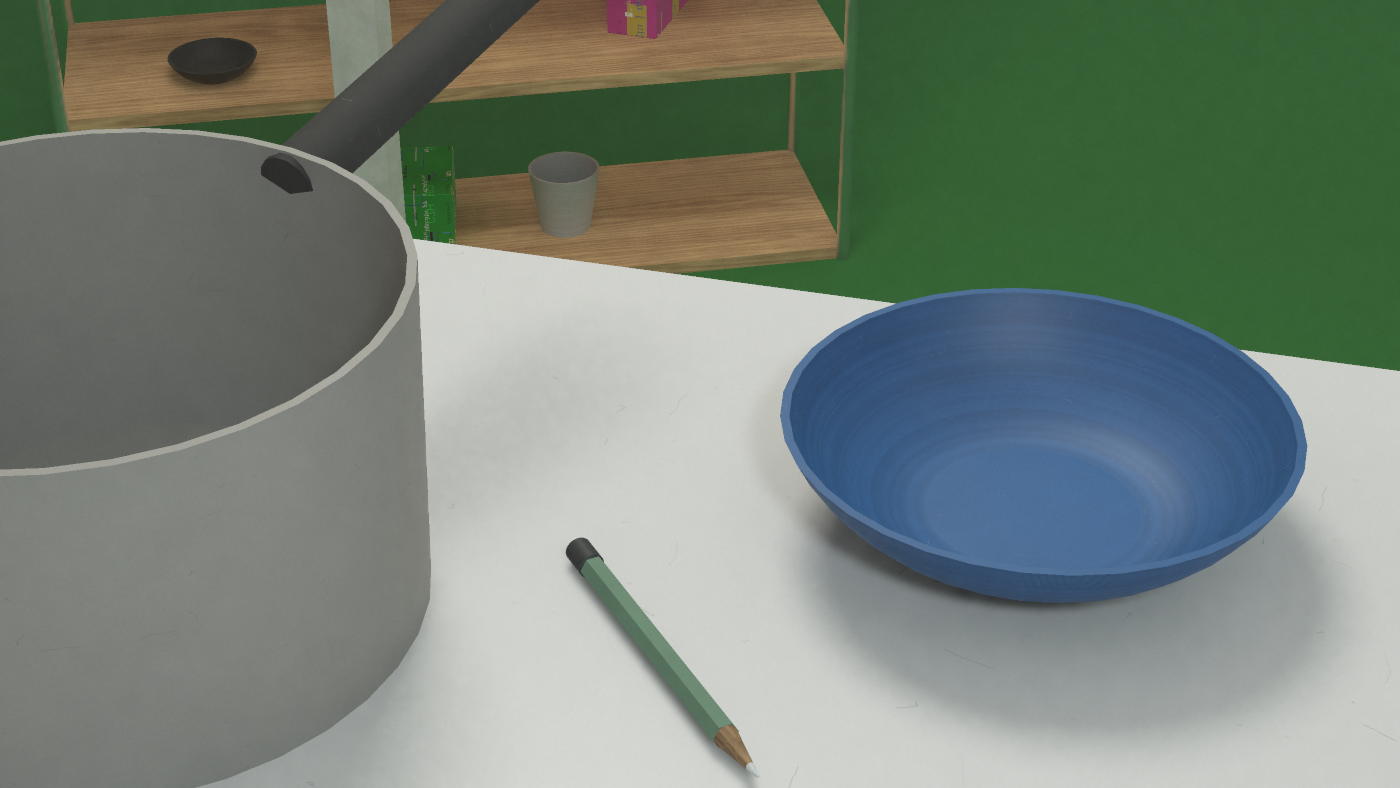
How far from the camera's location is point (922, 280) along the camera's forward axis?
2738 mm

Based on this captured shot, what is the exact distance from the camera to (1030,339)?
2.680 feet

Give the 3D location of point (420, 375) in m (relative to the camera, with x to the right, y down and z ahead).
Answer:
(-0.083, -0.006, 0.693)

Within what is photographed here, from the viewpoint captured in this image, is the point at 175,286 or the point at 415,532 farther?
the point at 175,286

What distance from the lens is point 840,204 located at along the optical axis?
8.986 feet

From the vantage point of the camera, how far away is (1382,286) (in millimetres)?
2727

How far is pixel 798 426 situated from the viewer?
755 millimetres

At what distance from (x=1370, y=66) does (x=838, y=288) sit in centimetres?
99.3

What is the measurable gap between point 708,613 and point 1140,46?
2708mm

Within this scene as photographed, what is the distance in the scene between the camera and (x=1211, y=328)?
8.682 ft

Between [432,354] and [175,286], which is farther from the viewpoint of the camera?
[432,354]

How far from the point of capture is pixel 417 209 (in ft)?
8.962

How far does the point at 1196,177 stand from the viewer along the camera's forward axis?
2.961 m

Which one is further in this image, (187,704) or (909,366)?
(909,366)

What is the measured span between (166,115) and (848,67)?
2.495ft

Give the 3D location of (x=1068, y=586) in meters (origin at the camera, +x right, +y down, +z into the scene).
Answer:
(0.109, 0.057, 0.685)

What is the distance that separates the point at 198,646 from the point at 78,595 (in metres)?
0.038

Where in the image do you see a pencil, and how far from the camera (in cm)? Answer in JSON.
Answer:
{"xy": [659, 651], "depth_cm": 69.9}
